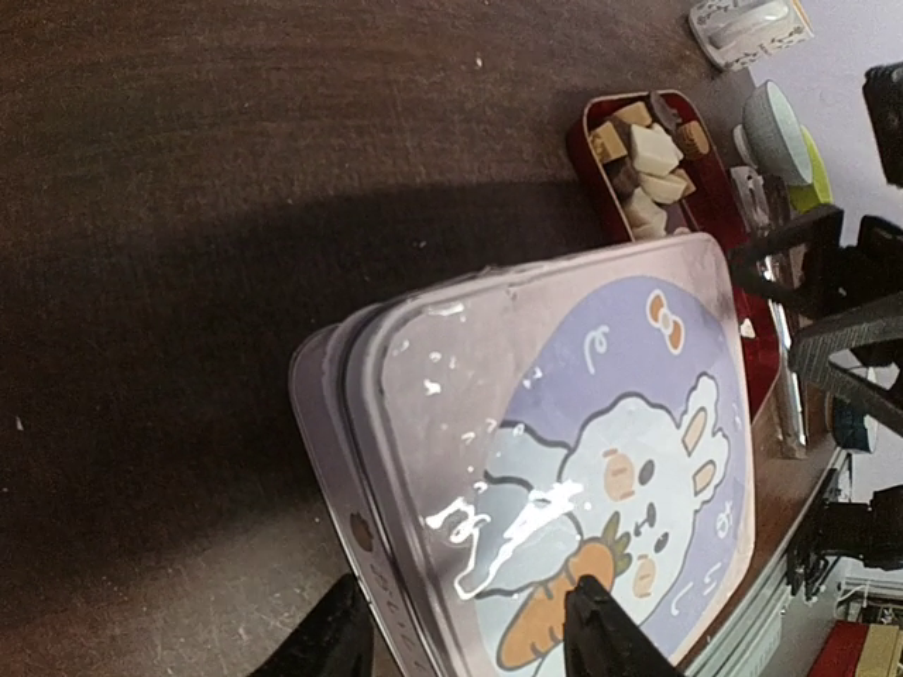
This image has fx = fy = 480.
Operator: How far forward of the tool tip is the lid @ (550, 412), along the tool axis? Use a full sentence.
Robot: The forward offset of the lid @ (550, 412) from the gripper's fingertips along the approach axis is 4.2 centimetres.
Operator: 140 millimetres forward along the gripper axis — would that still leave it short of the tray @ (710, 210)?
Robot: Yes.
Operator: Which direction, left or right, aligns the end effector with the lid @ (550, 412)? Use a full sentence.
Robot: To grasp the lid @ (550, 412), the jaws have to slide right.
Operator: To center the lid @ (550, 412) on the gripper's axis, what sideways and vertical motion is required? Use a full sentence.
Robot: The gripper should go 2.1 centimetres to the right and 2.2 centimetres up.
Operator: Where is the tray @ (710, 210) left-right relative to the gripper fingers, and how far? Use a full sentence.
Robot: The side-to-side move that centers the gripper on the tray @ (710, 210) is 18.6 centimetres to the right.
